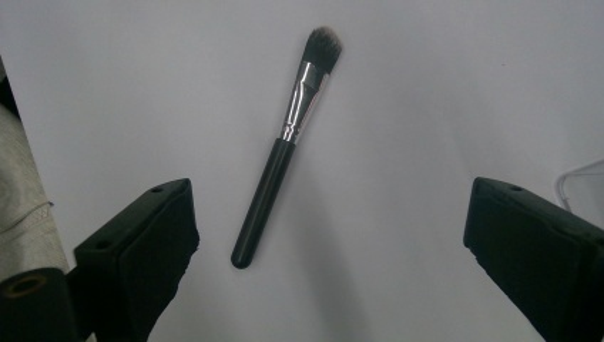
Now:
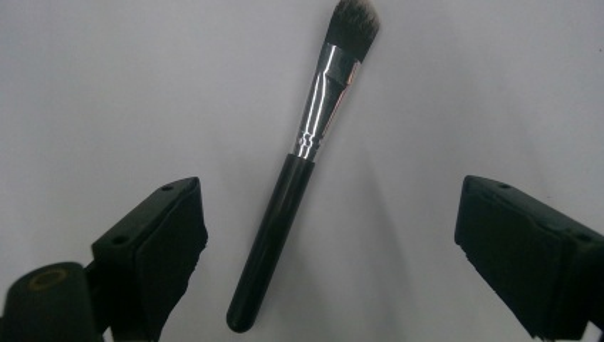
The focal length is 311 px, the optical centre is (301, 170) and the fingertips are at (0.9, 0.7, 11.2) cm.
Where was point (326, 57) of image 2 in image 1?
[303, 71]
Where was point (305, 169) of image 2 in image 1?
[287, 150]
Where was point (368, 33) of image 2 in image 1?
[333, 53]
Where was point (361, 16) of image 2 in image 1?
[327, 42]
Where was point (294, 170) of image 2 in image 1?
[279, 149]
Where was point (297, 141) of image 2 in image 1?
[282, 129]
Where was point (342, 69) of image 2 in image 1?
[315, 79]
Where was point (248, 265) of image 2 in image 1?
[248, 215]
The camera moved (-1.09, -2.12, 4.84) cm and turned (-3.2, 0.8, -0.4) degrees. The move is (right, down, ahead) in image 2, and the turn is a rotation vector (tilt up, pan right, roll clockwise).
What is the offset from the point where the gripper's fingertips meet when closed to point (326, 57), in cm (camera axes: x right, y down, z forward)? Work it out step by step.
In image 1: (303, 71)
Lens distortion: small
With the camera's turn undone = (303, 71) rotated by (3.2, -0.8, 0.4) degrees = (299, 52)
Shift in x = 299 − 326 = -27 px
Pixels from centre = 299 − 301 = -2 px
Depth = (focal length × move right − pixels from centre × move ahead) ÷ shift = (311 × (-1.09) − (-2) × 4.84) ÷ (-27) = (-338.99 − (-9.68)) ÷ (-27) = -329.31 ÷ (-27) = 12.2 cm
Right of the camera = (x − centre x) × depth ÷ focal length = (326 − 301) × 12.2 ÷ 311 = 1.0 cm
Down from the camera = (y − centre y) × depth ÷ focal length = (57 − 170) × 12.2 ÷ 311 = -4.4 cm
Offset = (right, down, depth) − fingertips = (1.0, -4.4, 12.2) − (0.9, 0.7, 11.2) = (0.1, -5.1, 1.0) cm
Is that point where the fingertips would close? no
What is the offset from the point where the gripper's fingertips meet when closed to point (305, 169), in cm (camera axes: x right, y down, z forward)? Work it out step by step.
In image 1: (287, 150)
Lens distortion: small
With the camera's turn undone = (287, 150) rotated by (3.2, -0.8, 0.4) degrees = (283, 132)
Shift in y = 132 − 169 = -37 px
Pixels from centre = 132 − 170 = -38 px
Depth = (focal length × move down − pixels from centre × move ahead) ÷ shift = (311 × (-2.12) − (-38) × 4.84) ÷ (-37) = (-659.32 − (-183.92)) ÷ (-37) = -475.4 ÷ (-37) = 12.8 cm
Right of the camera = (x − centre x) × depth ÷ focal length = (305 − 301) × 12.8 ÷ 311 = 0.2 cm
Down from the camera = (y − centre y) × depth ÷ focal length = (169 − 170) × 12.8 ÷ 311 = 0.0 cm
Offset = (right, down, depth) − fingertips = (0.2, 0.0, 12.8) − (0.9, 0.7, 11.2) = (-0.7, -0.7, 1.6) cm
Is that point where the fingertips would close? no
